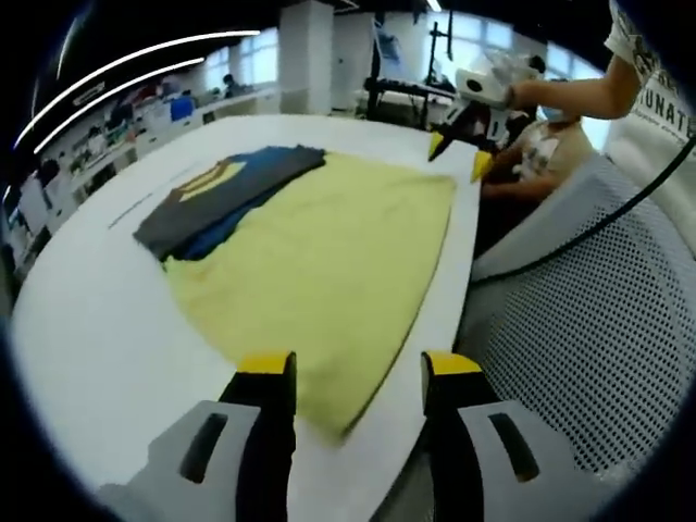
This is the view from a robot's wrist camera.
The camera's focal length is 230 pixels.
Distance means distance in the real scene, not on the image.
direct distance point x=326, y=84–point x=174, y=287 - 15 feet
point x=260, y=97 distance from lens - 7 feet
direct distance point x=362, y=418–point x=402, y=113 - 7 feet
